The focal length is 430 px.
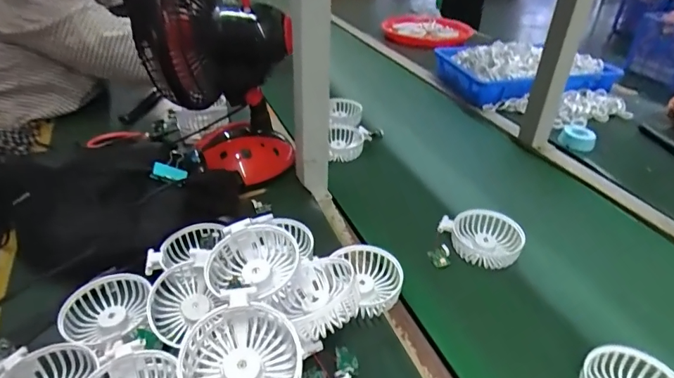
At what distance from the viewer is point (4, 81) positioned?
807 mm

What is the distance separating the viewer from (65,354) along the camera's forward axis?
0.414 meters

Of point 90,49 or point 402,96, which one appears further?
point 402,96

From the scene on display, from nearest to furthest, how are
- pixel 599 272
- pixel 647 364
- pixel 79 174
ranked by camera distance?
pixel 647 364
pixel 79 174
pixel 599 272

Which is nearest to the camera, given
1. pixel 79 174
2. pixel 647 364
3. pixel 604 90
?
pixel 647 364

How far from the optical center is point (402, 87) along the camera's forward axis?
3.718 ft

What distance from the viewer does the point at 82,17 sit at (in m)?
0.784

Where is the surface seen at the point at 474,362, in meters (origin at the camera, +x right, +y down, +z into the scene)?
(0.189, 0.239, 0.595)

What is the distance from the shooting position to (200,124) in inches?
30.47

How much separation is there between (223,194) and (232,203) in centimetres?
1.7

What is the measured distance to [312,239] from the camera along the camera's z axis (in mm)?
537

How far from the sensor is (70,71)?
2.731 ft

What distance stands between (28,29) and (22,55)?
75 millimetres

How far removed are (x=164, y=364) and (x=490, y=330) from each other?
1.333ft

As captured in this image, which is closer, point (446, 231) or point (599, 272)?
point (446, 231)

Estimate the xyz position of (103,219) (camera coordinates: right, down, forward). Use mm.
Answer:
(-307, 40, 568)

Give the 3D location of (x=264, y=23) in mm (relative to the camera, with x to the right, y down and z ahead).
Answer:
(-98, -222, 581)

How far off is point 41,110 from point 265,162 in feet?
1.652

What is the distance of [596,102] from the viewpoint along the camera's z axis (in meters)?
0.897

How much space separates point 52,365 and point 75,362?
0.062 feet

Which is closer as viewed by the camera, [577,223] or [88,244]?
[88,244]

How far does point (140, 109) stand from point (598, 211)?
33.96 inches

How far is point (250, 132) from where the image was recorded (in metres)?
0.702
